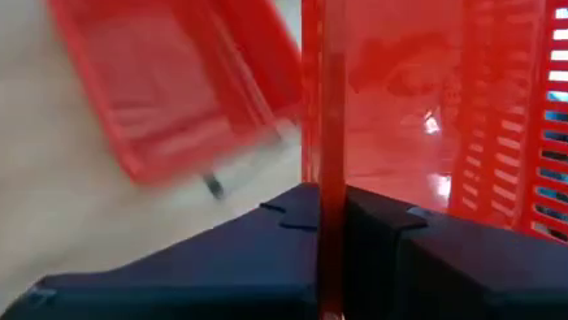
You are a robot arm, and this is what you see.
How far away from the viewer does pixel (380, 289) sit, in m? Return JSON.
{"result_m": 0.064}
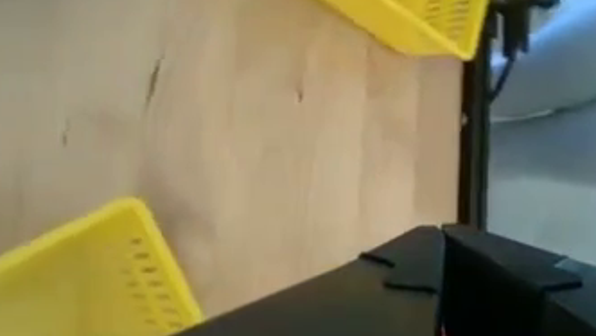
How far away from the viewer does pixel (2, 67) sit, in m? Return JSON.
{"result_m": 0.287}
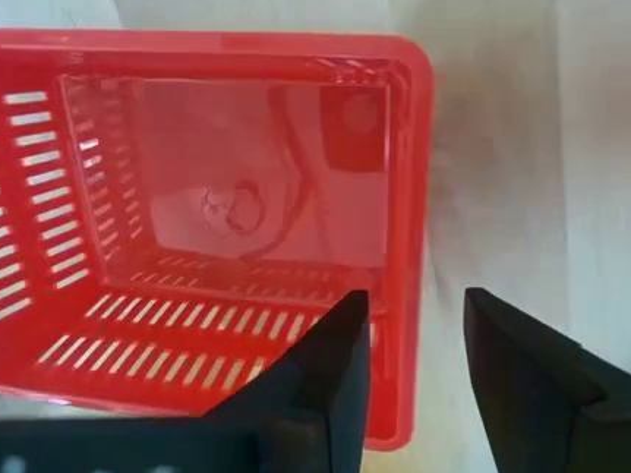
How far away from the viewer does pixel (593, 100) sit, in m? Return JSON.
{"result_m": 0.135}
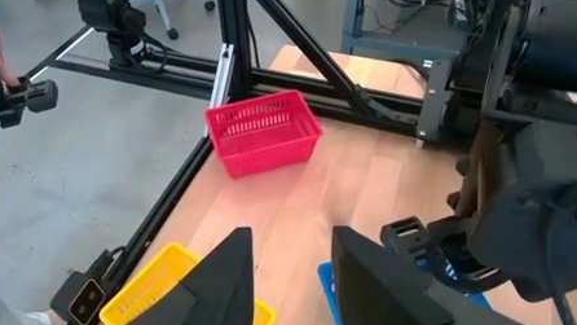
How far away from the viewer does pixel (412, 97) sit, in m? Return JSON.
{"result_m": 0.724}
